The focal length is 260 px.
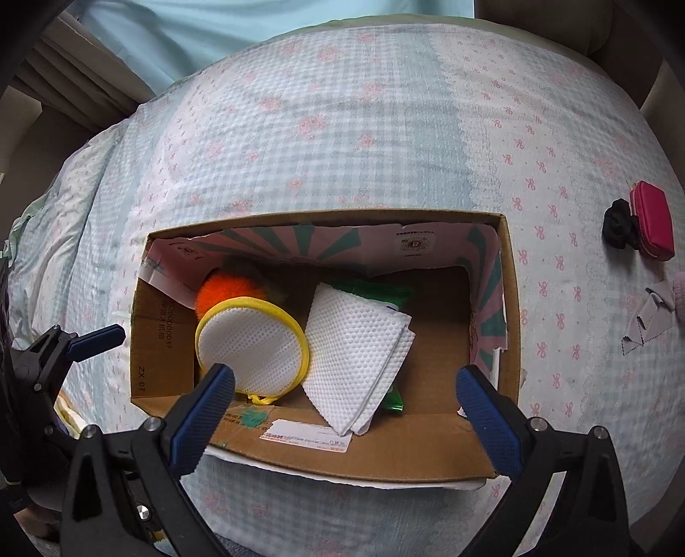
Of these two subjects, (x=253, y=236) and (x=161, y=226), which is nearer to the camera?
(x=253, y=236)

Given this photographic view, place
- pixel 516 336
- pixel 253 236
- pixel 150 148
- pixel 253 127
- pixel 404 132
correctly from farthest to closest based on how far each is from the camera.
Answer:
pixel 150 148
pixel 253 127
pixel 404 132
pixel 253 236
pixel 516 336

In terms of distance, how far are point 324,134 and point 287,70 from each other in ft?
0.76

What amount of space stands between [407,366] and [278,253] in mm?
156

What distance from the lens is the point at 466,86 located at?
0.26 metres

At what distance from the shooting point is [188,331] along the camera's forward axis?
0.27 m

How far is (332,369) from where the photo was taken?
0.666 ft

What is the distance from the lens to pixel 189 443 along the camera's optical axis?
0.07 m

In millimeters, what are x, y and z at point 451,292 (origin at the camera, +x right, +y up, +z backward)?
(100, 1, -228)

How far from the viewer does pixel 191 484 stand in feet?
0.84

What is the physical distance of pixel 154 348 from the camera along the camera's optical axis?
0.22 m

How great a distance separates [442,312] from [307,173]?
222 mm

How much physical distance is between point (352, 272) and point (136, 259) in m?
0.40

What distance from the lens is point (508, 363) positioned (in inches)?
5.10

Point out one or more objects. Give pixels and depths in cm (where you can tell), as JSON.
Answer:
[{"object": "green packet", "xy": [373, 291], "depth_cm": 22.1}, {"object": "folded white cloth", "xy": [355, 347], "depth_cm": 19.2}, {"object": "black scrunchie", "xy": [619, 225]}, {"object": "curtain", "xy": [77, 82]}, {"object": "red case", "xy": [653, 225]}, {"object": "small grey cloth", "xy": [647, 317]}]

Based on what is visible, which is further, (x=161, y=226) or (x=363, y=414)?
(x=161, y=226)

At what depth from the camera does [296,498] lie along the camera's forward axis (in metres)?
0.23

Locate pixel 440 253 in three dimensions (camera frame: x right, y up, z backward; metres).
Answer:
(0.079, 0.032, -0.200)
